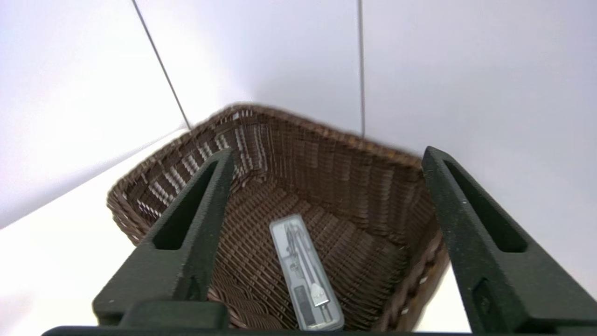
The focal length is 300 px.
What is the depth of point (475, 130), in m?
0.22
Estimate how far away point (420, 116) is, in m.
0.24
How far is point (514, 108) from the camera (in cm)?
19.4
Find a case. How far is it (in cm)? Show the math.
Position in the image: (306, 275)
Opposite edges: (286, 281), (324, 270)
Size in the image = √((324 − 286)² + (281 − 270)²) = 40 px
True size ≈ 3.7 cm
Distance from the camera = focal length × true size / size in the image = 300 × 3.7 / 40 = 27.8 cm
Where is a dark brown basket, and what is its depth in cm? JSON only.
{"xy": [326, 163], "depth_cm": 33.0}
